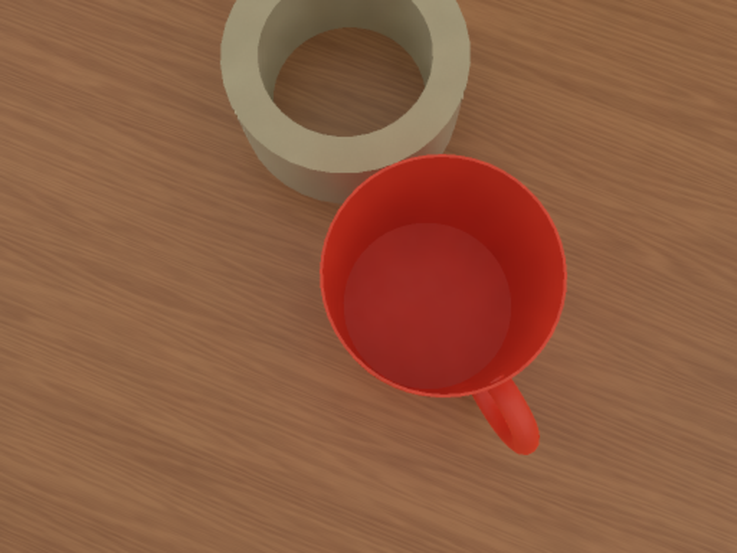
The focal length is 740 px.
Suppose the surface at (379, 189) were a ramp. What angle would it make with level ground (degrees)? 89 deg
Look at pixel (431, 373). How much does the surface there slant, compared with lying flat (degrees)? 0 deg
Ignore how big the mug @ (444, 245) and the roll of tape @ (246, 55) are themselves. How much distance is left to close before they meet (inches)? 0.5 in
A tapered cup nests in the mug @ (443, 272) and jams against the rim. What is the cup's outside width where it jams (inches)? 3.4 in
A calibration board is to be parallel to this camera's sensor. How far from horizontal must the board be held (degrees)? 10 deg
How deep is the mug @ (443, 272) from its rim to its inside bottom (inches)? 3.3 in
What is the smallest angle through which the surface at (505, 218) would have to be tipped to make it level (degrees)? 88 deg
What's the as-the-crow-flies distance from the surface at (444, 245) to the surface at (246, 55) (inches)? 4.9 in
